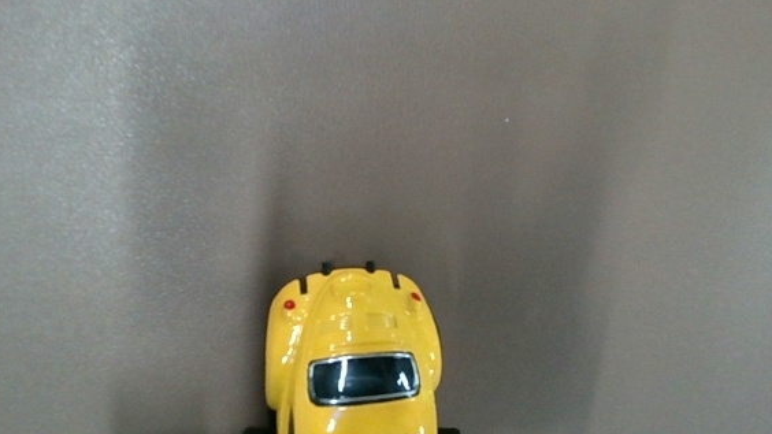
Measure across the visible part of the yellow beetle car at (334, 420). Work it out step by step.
Actual span ≈ 3.8 cm
Edge pixels: (277, 420), (435, 420)
Span in the image = 435 - 277 = 158 px
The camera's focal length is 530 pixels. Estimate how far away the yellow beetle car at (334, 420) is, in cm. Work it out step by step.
Depth = focal length · actual span / span in the image = 530 · 3.8 / 158 = 12.7 cm
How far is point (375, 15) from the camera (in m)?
0.136
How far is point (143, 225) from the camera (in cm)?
13.4
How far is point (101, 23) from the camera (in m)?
0.123
